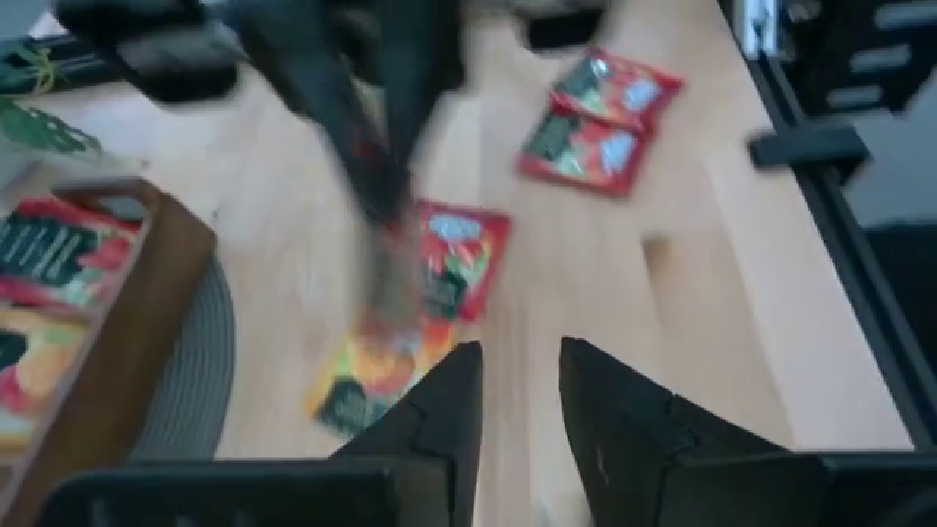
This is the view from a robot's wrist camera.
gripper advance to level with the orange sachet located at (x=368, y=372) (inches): 5.0
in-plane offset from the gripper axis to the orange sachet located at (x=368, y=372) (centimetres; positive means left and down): 6.8, 8.6
